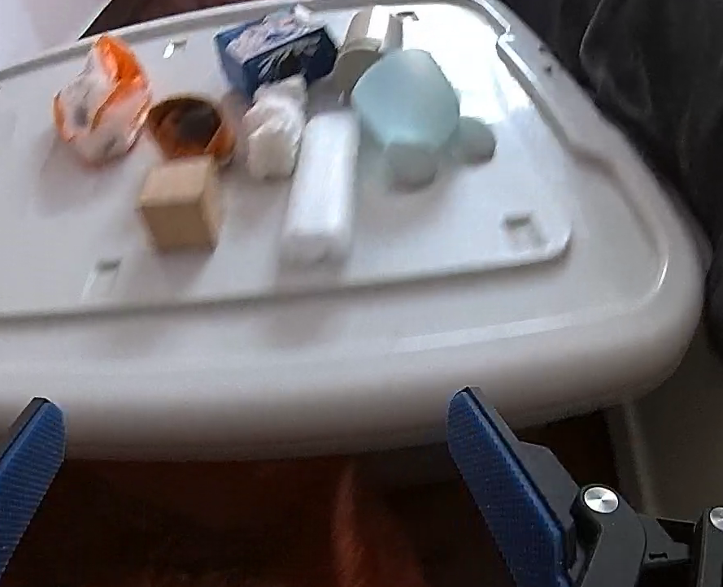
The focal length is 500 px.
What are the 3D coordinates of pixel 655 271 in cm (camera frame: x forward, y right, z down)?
(23.4, 15.9, -0.9)

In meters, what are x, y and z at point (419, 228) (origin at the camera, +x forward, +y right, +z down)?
(0.260, 0.031, -0.034)

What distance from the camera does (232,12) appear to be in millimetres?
444

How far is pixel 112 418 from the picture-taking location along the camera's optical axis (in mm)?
192

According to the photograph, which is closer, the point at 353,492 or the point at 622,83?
the point at 353,492

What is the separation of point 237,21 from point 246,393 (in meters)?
0.411

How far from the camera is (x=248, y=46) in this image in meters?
0.315

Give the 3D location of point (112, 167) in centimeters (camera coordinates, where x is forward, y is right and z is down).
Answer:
(30.8, -17.0, -8.7)

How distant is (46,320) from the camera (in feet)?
0.749

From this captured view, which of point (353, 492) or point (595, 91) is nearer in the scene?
point (353, 492)

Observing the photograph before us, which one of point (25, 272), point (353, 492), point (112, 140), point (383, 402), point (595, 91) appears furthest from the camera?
point (595, 91)

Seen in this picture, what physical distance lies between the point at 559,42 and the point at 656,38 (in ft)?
0.486

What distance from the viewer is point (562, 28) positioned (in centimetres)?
39.6

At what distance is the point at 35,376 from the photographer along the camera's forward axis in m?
0.198

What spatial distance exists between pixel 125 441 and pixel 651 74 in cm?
40.2

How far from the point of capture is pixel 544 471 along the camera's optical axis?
8.4 centimetres

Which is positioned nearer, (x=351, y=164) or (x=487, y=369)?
(x=487, y=369)

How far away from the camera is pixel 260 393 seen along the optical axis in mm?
198

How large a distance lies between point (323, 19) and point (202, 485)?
16.56 inches

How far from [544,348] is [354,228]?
115 mm

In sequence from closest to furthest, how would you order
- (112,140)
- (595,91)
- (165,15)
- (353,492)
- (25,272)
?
1. (353,492)
2. (25,272)
3. (112,140)
4. (595,91)
5. (165,15)

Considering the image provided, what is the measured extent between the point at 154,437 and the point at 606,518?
0.180m

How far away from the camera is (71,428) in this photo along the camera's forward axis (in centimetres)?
19.1
